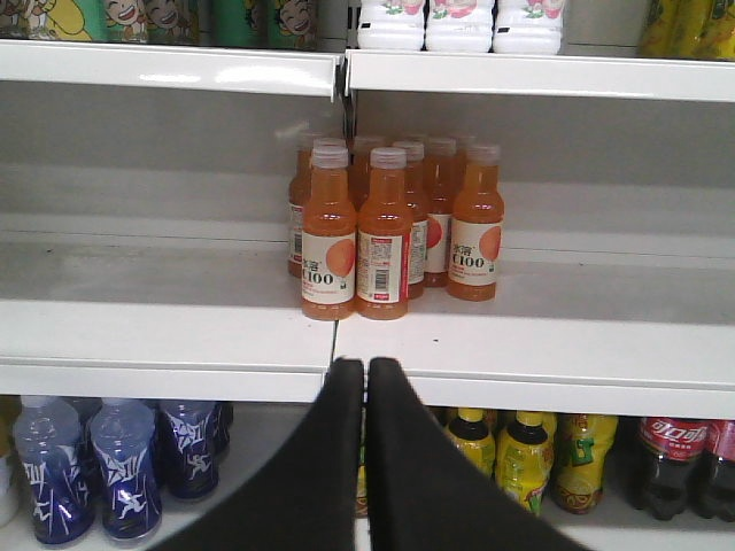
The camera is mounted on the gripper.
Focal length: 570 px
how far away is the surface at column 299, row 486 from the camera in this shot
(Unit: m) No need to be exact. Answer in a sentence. The surface at column 299, row 486 has a depth from the camera of 0.07m.
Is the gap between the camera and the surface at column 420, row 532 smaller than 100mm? yes
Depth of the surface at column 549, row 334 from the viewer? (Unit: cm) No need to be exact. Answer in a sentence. From where the picture was taken, the surface at column 549, row 334 is about 65cm away.
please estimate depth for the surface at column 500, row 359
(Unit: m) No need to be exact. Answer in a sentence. From where the picture was taken, the surface at column 500, row 359 is about 0.59m away.
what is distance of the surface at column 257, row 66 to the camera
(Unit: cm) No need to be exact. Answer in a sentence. From where the picture was taken, the surface at column 257, row 66 is about 45cm away.
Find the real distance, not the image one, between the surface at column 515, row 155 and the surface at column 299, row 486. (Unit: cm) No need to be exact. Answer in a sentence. A string stretched from the surface at column 515, row 155 to the surface at column 299, row 486 would measure 81cm.
